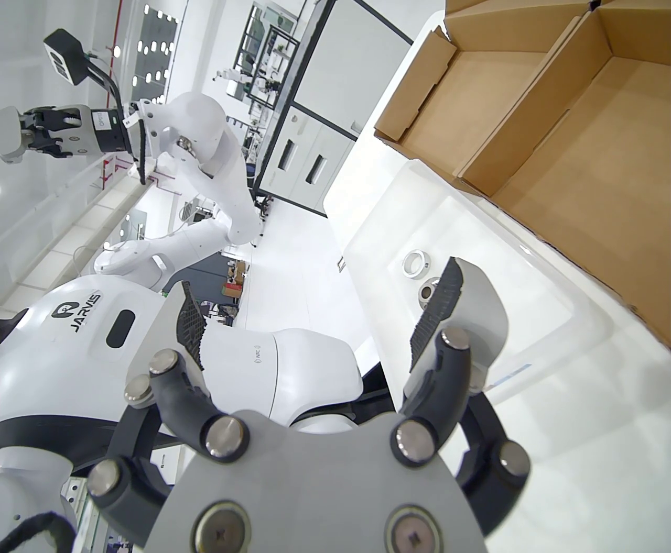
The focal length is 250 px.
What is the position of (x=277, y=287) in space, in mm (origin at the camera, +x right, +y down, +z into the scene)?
(-661, 300, 3567)

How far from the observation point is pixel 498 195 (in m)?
0.325

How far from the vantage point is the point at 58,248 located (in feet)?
15.290

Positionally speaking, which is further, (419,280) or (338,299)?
(338,299)

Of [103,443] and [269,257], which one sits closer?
[103,443]

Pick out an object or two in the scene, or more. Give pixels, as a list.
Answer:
- white ring (414, 262)

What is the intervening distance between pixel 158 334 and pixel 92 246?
6840mm

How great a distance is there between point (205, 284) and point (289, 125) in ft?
12.814

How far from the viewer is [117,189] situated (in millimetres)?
5557

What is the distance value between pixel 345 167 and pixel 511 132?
593mm

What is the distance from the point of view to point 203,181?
43.8 centimetres

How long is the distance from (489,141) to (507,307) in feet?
0.648

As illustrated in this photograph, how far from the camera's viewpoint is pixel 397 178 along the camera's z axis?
379mm

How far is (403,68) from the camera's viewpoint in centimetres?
65.1

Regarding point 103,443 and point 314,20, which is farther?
point 314,20

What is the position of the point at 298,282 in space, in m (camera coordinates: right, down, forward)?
(-0.308, 0.197, 3.000)

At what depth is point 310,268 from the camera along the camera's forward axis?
2.741 metres

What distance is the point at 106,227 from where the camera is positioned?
5.217 meters
